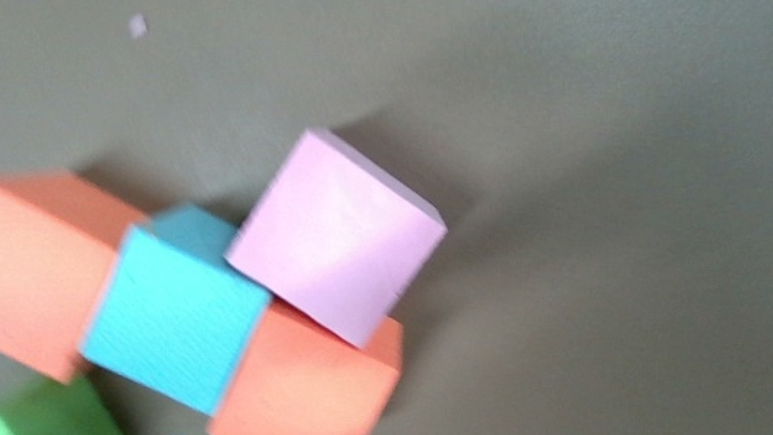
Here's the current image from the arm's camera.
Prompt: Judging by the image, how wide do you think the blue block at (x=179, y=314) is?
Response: Around 5.9 centimeters, I'd say.

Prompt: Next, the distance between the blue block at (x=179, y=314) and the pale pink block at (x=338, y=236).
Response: Around 7.1 centimeters.

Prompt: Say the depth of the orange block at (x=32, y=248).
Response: It's about 22.1 centimeters away.

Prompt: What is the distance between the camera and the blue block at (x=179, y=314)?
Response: I'd say 22.4 centimeters.

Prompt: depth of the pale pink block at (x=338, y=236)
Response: It's 21.6 centimeters away.

